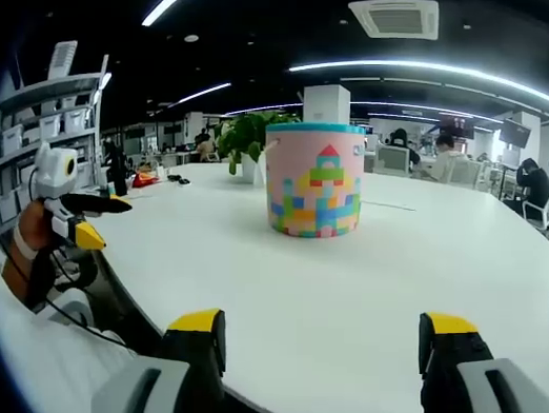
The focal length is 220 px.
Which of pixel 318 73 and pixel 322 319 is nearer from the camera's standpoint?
pixel 322 319

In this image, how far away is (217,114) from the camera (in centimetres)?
632.2

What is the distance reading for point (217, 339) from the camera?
0.086m

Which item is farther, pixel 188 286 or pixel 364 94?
pixel 364 94

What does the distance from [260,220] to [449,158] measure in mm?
2610

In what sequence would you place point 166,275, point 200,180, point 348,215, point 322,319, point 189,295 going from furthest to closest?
point 200,180 → point 348,215 → point 166,275 → point 189,295 → point 322,319

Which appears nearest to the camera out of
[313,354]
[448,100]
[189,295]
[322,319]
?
[313,354]

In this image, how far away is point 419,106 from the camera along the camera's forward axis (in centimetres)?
452.3

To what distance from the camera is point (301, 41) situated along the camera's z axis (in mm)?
2919

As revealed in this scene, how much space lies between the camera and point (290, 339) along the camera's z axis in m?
0.182

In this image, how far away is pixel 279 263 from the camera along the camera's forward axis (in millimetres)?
314

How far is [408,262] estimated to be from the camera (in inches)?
11.18

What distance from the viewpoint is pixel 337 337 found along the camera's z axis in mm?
177

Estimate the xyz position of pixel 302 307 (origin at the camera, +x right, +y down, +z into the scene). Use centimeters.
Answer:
(2.8, 11.1, 22.6)

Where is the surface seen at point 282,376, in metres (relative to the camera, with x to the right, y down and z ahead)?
(0.000, 0.138, 0.142)

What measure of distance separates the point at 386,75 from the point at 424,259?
217.19 inches

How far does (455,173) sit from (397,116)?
387.7 centimetres

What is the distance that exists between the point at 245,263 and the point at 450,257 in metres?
0.339

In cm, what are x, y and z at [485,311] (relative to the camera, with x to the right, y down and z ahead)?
(24.5, 12.7, 14.9)

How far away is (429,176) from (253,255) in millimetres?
2859

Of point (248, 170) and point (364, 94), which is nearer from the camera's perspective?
point (248, 170)

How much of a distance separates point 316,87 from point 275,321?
588.5cm

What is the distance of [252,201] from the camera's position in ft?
2.063
